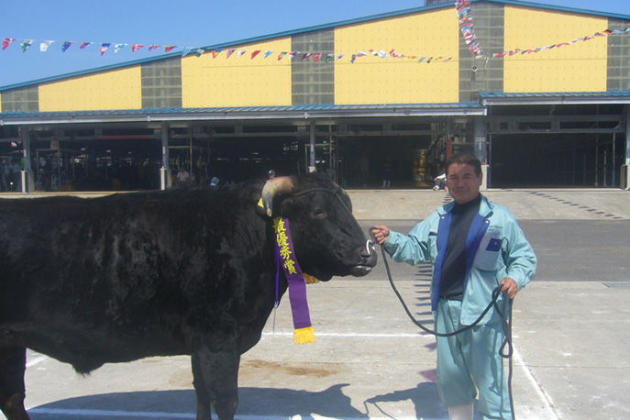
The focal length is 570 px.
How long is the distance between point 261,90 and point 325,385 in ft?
78.6

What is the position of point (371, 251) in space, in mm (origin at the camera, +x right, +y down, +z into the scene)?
(324, 237, 3230)

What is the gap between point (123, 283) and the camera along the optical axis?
9.93 feet

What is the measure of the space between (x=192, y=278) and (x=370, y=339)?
10.1 feet

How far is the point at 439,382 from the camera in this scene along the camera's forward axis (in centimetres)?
348

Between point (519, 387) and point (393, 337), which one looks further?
point (393, 337)

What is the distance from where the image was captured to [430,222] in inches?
143

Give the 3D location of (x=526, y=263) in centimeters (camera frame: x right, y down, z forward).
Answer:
(124, 31, 332)

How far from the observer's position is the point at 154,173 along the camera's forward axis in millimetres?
32542

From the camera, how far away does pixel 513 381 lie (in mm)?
4562

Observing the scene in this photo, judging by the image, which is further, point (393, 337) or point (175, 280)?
point (393, 337)

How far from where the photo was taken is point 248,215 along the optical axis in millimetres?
3351

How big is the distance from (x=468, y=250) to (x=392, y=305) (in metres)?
4.17

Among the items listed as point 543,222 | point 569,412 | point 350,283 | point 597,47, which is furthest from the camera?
point 597,47

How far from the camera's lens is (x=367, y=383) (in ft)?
15.0

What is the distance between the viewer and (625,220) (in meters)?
18.9

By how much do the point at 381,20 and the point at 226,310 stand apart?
25.5 metres

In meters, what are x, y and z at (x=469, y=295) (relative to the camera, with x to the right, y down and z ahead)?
(0.90, 0.50, 3.30)

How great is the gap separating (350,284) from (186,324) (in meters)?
5.91

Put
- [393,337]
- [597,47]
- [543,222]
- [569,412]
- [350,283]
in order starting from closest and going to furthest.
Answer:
[569,412], [393,337], [350,283], [543,222], [597,47]

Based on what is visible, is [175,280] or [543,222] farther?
[543,222]

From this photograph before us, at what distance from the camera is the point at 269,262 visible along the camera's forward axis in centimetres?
335

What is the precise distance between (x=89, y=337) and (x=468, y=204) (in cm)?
229
